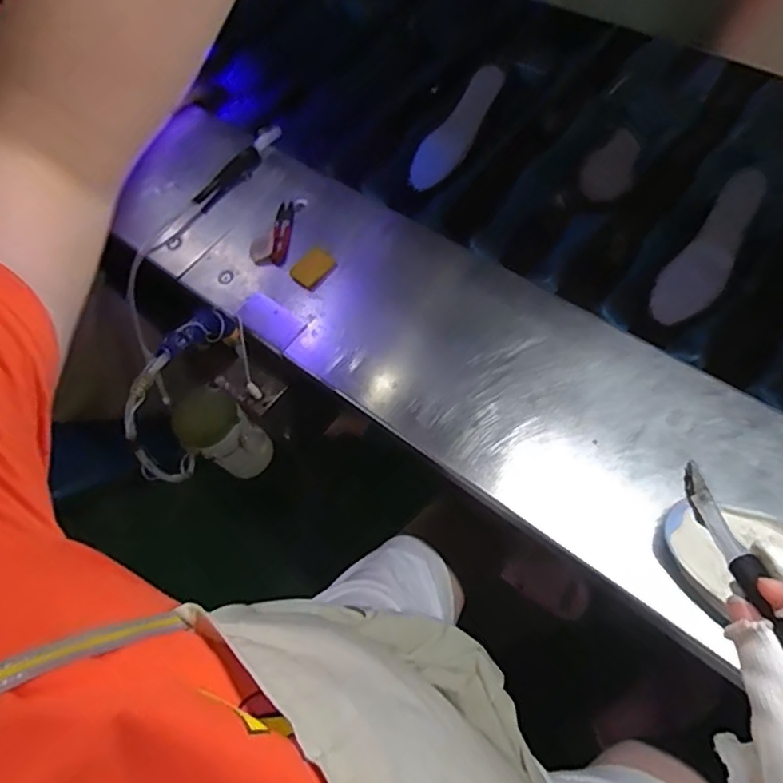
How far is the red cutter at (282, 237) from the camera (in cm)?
77.3
